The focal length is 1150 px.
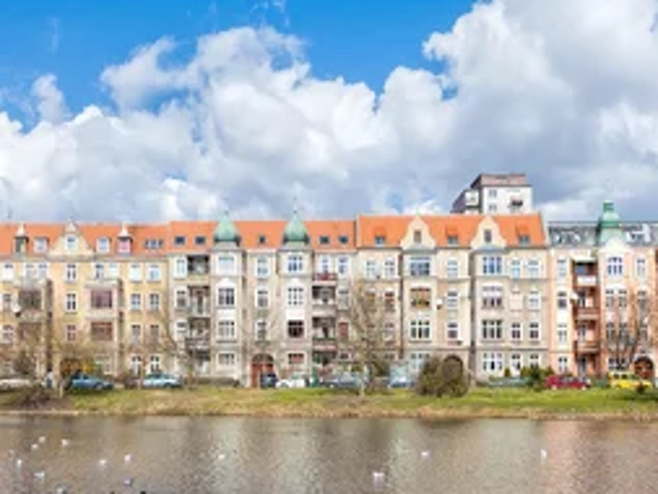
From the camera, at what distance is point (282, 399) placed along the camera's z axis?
3011 inches

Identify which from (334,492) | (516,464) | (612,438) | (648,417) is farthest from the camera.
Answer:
(648,417)

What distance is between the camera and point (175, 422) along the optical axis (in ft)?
223

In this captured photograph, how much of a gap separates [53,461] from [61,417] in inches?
1037

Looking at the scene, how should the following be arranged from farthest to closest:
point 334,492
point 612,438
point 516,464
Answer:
point 612,438 → point 516,464 → point 334,492

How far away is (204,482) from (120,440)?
643 inches

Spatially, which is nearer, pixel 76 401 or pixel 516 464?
pixel 516 464

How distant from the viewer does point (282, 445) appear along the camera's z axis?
5304 cm

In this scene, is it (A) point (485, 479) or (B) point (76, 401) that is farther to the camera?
(B) point (76, 401)

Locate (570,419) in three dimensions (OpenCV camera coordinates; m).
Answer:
(14.17, 10.12, 68.15)

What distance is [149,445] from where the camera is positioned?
53.0 meters

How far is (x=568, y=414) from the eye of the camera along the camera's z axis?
227 ft

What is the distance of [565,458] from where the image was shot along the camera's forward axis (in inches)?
1866

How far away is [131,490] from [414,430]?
25763 millimetres

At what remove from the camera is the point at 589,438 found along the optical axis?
56.7m

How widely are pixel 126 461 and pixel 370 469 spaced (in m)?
9.79

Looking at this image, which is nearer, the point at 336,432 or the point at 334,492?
the point at 334,492

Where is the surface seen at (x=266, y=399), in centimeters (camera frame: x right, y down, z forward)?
(-417, 1007, 7652)

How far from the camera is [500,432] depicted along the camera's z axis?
195 feet

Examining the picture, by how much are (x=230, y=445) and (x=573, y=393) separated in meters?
31.0

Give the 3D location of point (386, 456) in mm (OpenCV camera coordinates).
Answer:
(2360, 8680, 48123)

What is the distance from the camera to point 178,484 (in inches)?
1563

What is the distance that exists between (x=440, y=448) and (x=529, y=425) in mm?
15229
